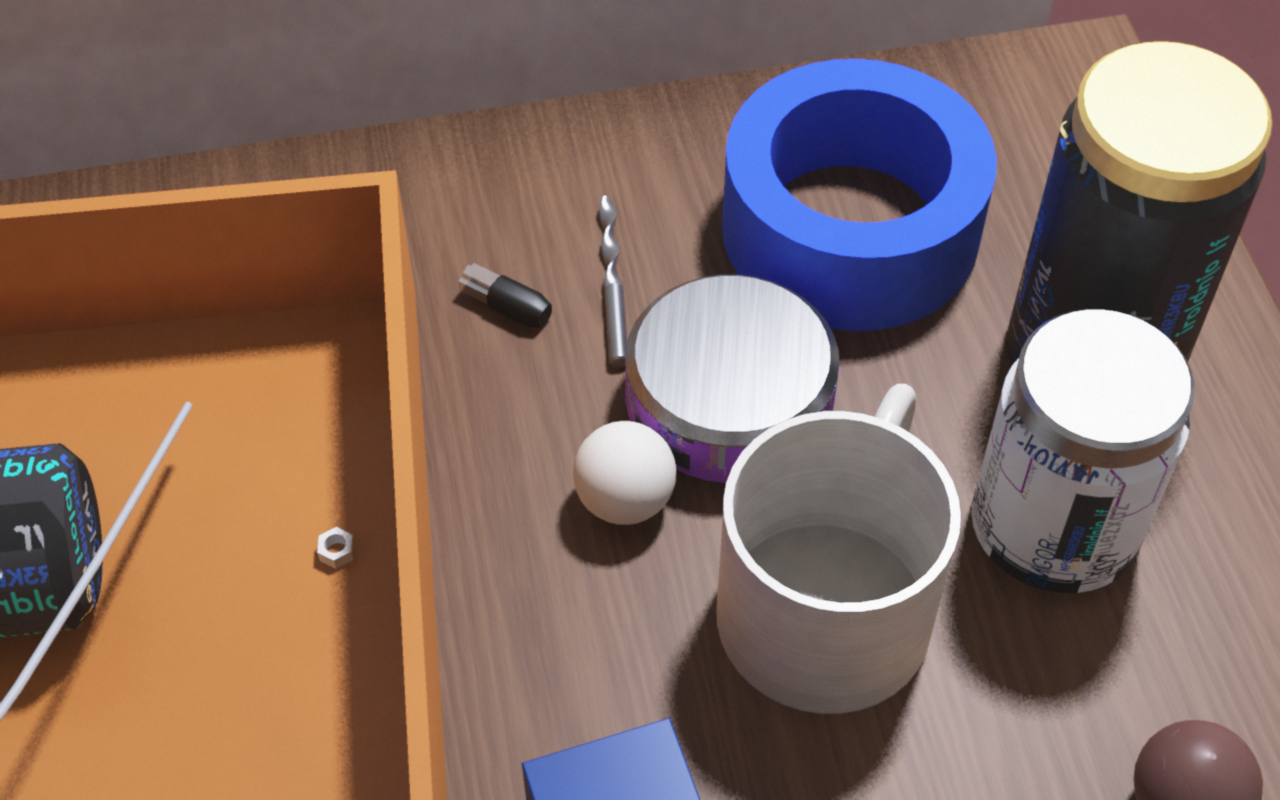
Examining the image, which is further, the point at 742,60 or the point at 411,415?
the point at 742,60

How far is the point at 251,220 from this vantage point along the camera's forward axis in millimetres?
733

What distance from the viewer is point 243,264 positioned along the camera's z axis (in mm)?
754

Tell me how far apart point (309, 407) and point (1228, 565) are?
0.369 m

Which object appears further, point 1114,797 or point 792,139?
point 792,139

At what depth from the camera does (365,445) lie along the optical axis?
74.0 centimetres

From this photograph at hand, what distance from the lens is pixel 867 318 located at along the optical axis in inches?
30.35

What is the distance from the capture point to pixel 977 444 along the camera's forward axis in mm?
744

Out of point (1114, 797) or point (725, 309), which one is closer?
point (1114, 797)

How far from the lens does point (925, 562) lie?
684 mm

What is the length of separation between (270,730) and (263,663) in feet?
0.091

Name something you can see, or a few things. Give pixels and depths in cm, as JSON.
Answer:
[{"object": "can", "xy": [726, 368], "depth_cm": 72.2}]

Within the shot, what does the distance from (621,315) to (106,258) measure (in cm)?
21.0

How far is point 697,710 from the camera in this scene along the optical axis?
2.216ft

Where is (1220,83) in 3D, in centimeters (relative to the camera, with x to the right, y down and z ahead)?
(20.8, -11.3, 66.0)

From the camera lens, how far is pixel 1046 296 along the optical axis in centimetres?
71.4

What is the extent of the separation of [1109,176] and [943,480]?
12.3cm

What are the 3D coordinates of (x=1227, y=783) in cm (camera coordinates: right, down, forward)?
(19.6, 12.8, 61.5)
